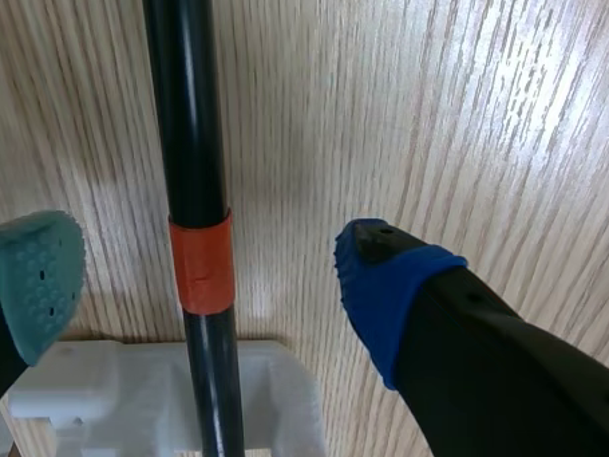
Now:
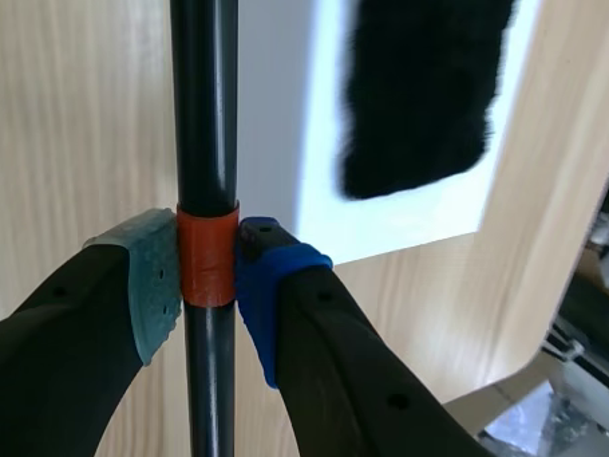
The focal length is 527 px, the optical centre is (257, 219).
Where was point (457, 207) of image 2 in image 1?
out of view
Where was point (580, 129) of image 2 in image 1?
out of view
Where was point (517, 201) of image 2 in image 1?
out of view
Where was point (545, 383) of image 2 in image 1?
out of view
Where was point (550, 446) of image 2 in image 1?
out of view
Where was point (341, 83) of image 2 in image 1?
out of view
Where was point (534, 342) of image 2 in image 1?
out of view
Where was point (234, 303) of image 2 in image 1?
on the gripper
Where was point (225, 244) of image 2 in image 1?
on the gripper
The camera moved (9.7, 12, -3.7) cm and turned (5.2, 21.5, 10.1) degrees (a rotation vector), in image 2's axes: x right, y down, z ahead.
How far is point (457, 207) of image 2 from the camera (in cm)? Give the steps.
Match in image 1: out of view, so can't triangulate
Estimated depth ≈ 24.6 cm
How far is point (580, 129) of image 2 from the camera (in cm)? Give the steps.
Match in image 1: out of view, so can't triangulate
Estimated depth ≈ 38.4 cm
